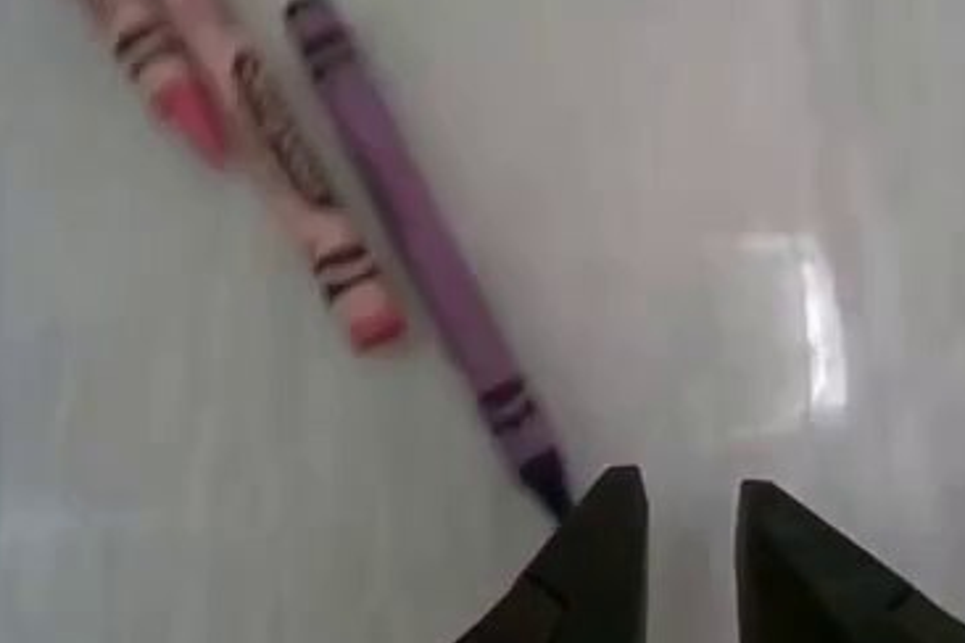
Question: Break down the path from the hand to the thin purple crayon located at (423,241) into its three gripper-frame parts.
Answer: 0.037 m to the left, then 0.030 m up, then 0.025 m forward

